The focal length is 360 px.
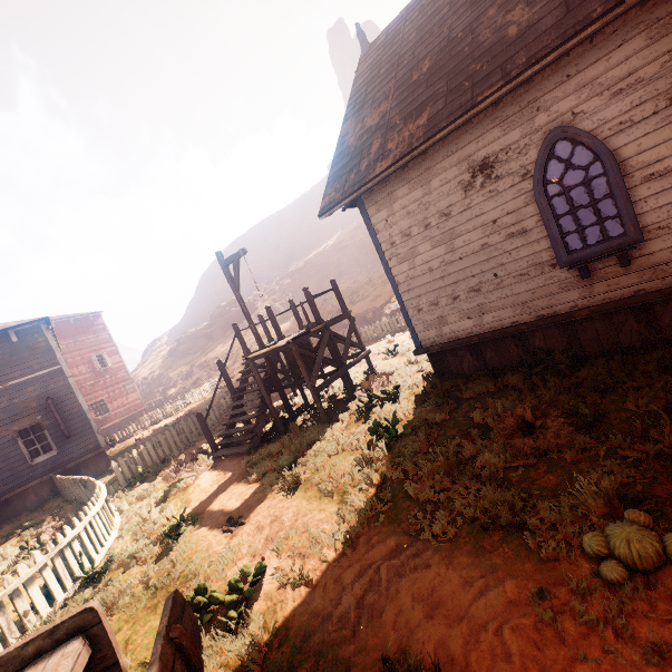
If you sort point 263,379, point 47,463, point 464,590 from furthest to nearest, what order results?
point 47,463 > point 263,379 > point 464,590

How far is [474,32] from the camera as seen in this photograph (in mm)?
7075

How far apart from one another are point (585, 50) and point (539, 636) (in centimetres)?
736

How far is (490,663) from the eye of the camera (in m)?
2.54

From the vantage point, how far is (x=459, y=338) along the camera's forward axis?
8079 mm

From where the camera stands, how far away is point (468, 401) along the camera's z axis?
7.03m

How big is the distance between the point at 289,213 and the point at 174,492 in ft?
242

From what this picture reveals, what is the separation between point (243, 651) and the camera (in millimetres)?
3446

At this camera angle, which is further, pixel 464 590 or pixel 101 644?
pixel 464 590

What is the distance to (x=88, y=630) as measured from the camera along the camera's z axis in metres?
2.28

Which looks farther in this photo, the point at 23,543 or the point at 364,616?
the point at 23,543

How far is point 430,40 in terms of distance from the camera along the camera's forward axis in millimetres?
8465

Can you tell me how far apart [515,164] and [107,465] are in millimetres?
18655

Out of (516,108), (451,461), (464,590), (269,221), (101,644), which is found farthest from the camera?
(269,221)

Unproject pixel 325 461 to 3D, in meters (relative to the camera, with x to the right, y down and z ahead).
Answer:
(-0.19, 2.49, 7.04)

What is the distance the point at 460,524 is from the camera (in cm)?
397

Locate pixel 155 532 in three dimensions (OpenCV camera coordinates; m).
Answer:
(-3.65, 3.97, 7.23)

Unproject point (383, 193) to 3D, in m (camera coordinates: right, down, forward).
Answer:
(1.09, -3.23, 8.07)

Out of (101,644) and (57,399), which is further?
(57,399)

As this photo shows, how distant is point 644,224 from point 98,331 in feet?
129

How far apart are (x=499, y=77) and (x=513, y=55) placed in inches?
16.7

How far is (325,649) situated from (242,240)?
80834 mm

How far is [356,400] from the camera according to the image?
394 inches
